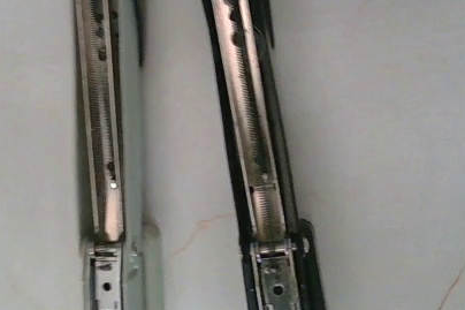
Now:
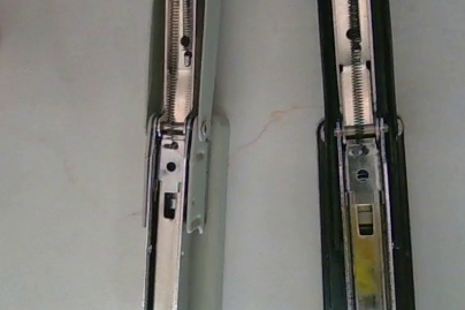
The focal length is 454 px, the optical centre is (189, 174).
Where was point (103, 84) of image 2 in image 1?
[38, 198]
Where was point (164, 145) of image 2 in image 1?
[98, 267]
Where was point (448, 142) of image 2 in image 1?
[354, 242]
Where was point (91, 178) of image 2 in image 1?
[34, 287]
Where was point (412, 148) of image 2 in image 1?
[324, 249]
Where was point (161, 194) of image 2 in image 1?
out of view
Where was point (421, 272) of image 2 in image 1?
out of view
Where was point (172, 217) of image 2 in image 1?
out of view
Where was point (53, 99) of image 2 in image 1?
out of view
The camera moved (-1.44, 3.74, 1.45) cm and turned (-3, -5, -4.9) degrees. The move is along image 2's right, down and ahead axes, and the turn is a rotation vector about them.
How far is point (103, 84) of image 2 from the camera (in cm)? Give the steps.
Match in image 1: (38, 198)
Lens distortion: small
Corrected for the turn = (38, 198) rotated by (3, 5, 4.9) degrees = (80, 163)
Disparity in y = 163 - 84 = 79 px
Pixels from centre = 163 - 174 = -11 px
Depth = (focal length × move down - pixels from centre × move ahead) / disparity = (454 × 3.74 - (-11) × 1.45) / 79 = (1697.96 - (-15.95)) / 79 = 1713.91 / 79 = 21.7 cm
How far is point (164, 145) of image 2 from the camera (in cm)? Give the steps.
Match in image 1: (98, 267)
Lens distortion: small
Corrected for the turn = (98, 267) rotated by (3, 5, 4.9) degrees = (133, 235)
Disparity in y = 235 - 145 = 90 px
Pixels from centre = 235 - 174 = 61 px
Depth = (focal length × move down - pixels from centre × move ahead) / disparity = (454 × 3.74 - 61 × 1.45) / 90 = (1697.96 - 88.45) / 90 = 1609.51 / 90 = 17.9 cm
